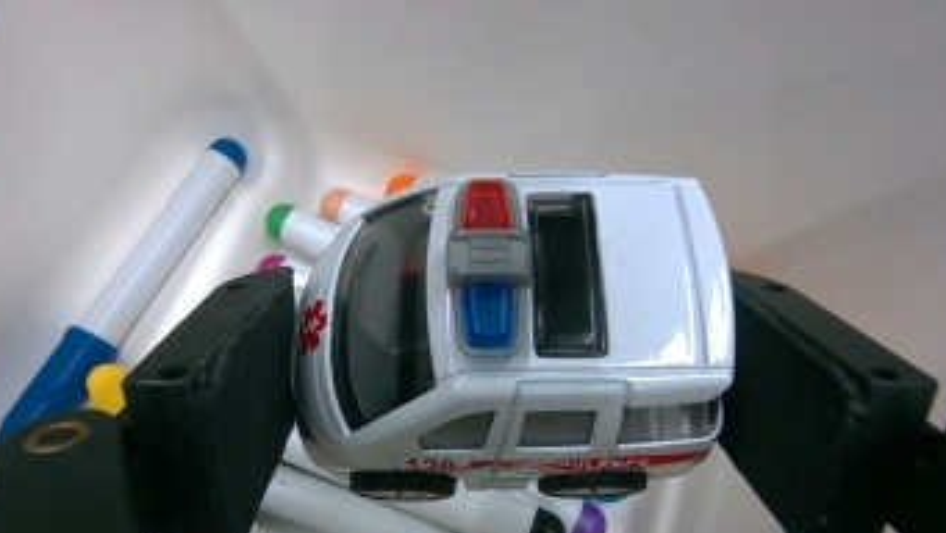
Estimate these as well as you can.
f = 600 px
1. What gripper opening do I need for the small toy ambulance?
6.6 centimetres
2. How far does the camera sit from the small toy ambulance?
8.2 centimetres
